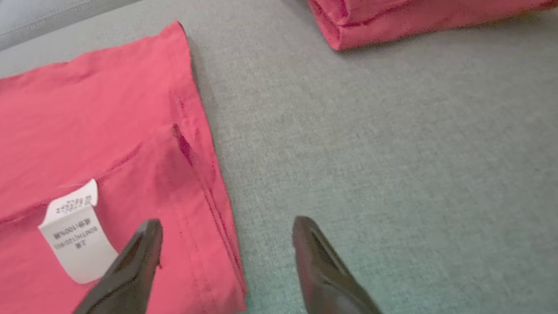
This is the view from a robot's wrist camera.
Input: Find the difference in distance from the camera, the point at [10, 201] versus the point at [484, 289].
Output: 3.5 cm.
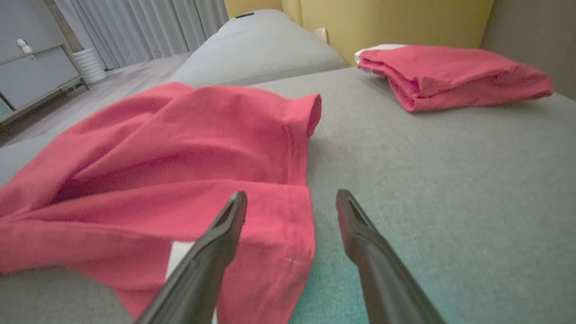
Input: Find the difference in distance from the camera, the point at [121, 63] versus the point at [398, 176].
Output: 313.3 cm.
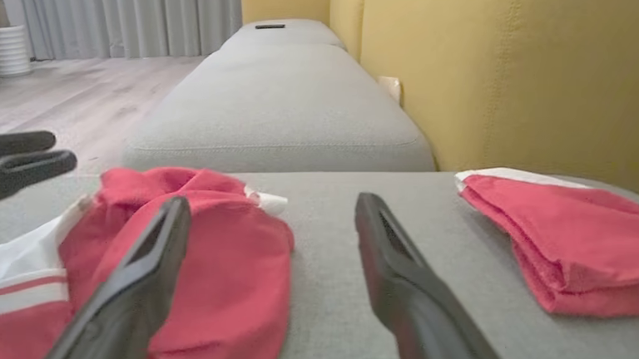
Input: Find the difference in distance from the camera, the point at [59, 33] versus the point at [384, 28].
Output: 231.0 cm.
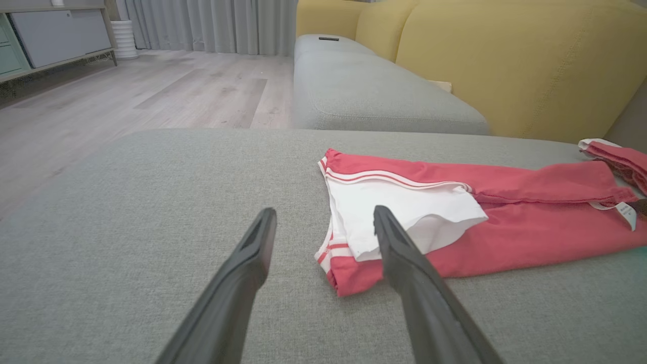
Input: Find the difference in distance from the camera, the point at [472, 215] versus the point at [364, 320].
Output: 2.7 cm.
